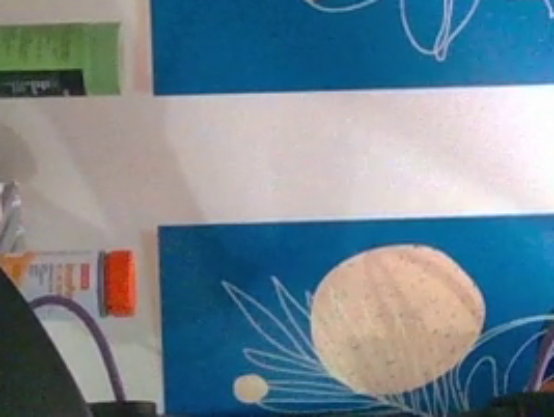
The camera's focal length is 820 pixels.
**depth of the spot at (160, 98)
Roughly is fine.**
approx. 690 mm

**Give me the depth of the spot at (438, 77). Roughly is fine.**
approx. 718 mm

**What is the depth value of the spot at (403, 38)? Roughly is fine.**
approx. 698 mm

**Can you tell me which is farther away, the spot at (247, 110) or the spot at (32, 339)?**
the spot at (247, 110)

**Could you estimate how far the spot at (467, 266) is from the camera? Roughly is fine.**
approx. 806 mm

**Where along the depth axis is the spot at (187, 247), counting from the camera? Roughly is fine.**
approx. 758 mm

